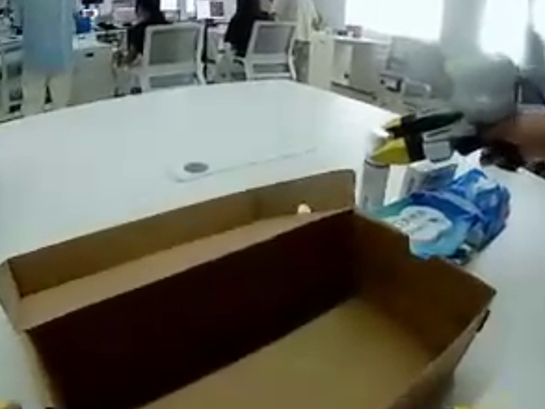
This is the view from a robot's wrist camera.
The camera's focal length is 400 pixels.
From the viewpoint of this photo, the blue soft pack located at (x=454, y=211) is 46.7 centimetres away.
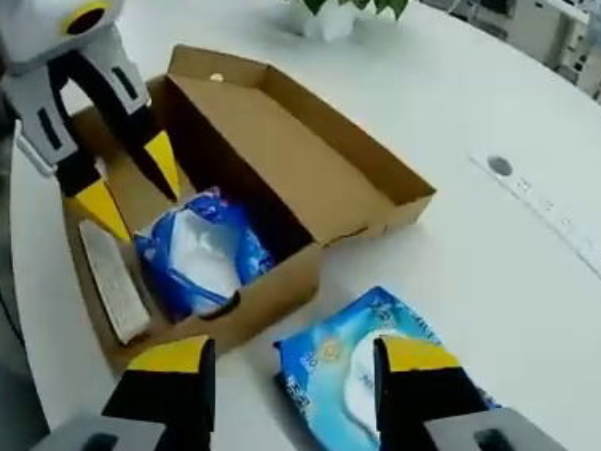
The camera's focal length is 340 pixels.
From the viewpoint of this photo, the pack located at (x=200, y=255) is 25.6 centimetres away.
